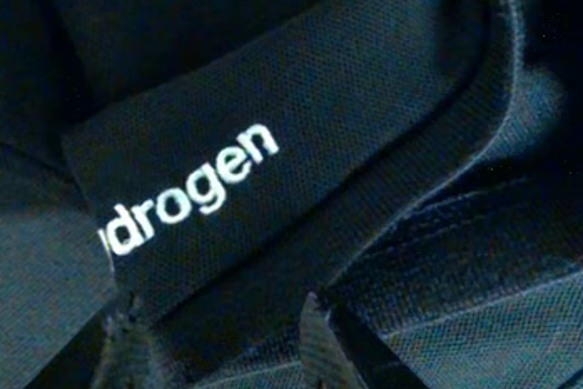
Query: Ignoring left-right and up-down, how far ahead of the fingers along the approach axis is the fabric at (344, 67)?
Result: 0.023 meters
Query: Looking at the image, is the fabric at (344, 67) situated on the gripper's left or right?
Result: right
